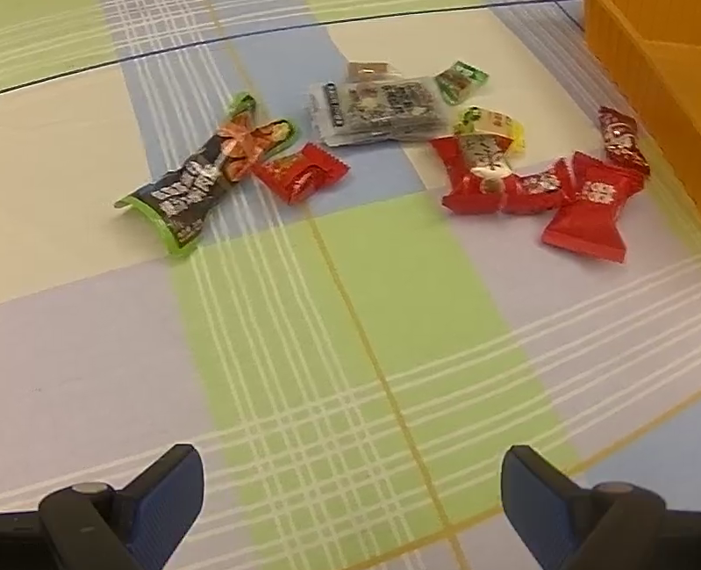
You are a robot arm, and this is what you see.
Is pixel (x=94, y=564) further away from the camera than pixel (x=318, y=420)? Yes or no? no
Range to pixel (x=204, y=136) (centimetres)? Number only. 38
Camera-to-pixel (x=377, y=337) range (centimetres)? Number only. 31
Compute the depth difference, pixel (x=668, y=264) minus pixel (x=70, y=324). I need it in centimetres. Number only. 6
Kindly provide the distance between pixel (x=668, y=264) and pixel (x=204, y=136). I need it in centimetres. Number only. 29
Please report the distance between the lens and pixel (x=540, y=84). I need it in centimetres. Number only. 45
